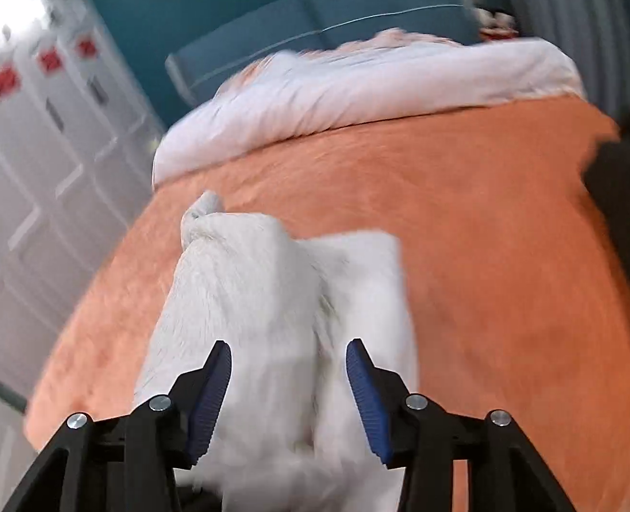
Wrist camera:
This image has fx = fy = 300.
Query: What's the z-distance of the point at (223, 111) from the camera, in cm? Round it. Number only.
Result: 93
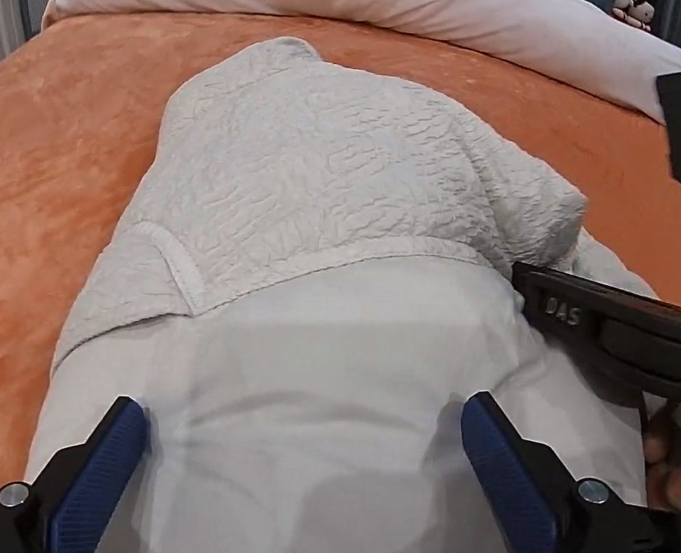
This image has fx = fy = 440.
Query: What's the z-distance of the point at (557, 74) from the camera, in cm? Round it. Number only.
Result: 67
